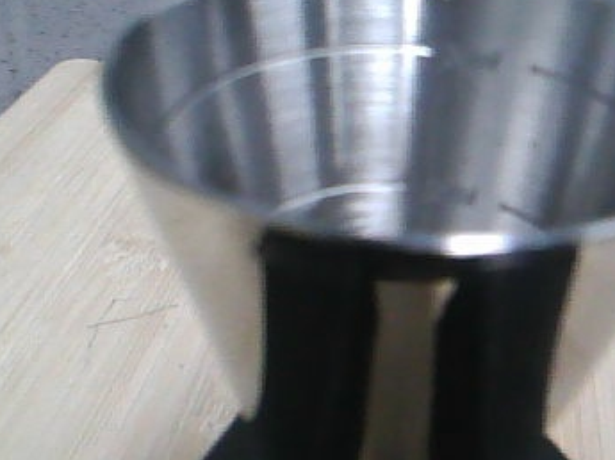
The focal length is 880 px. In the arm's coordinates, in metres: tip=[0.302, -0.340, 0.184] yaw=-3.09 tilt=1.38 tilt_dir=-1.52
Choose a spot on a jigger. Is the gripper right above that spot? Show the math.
Jigger: pixel (421, 173)
Spot straight below the gripper: (381, 419)
Offset right in the picture ≈ 0.003 m
Offset up in the picture ≈ -0.007 m (measured parallel to the ground, though from here the point appears above the landing spot)
Picture right, in the arm's axes = (cos(yaw), sin(yaw)) = (cos(-3.09), sin(-3.09)) = (-0.999, -0.052)
Picture up, in the arm's axes = (-sin(yaw), cos(yaw)) = (0.052, -0.999)
Move = offset right × picture right + offset up × picture up = 0.003 × (-0.999, -0.052) + (-0.007) × (0.052, -0.999) = (-0.003, 0.007) m
New position = tip + move = (0.302, -0.340) + (-0.003, 0.007) = (0.299, -0.333) m
Length of the move = √((-0.003)² + 0.007²) = 0.008 m
Lined up (within 0.02 m)? 0.008 < 0.02, so yes
